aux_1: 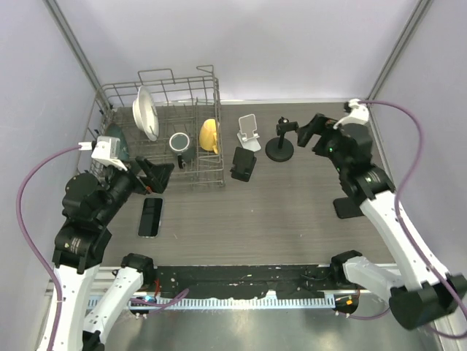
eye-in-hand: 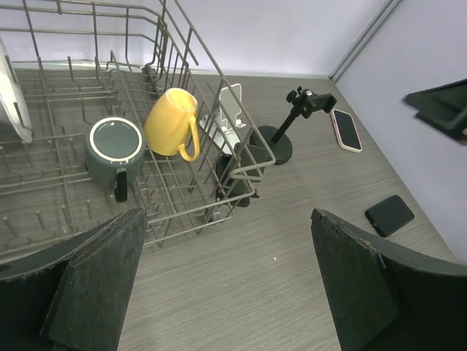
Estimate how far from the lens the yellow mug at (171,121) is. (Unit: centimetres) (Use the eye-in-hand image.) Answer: 46.8 cm
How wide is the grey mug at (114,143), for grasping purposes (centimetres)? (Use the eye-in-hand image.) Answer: 8.4 cm
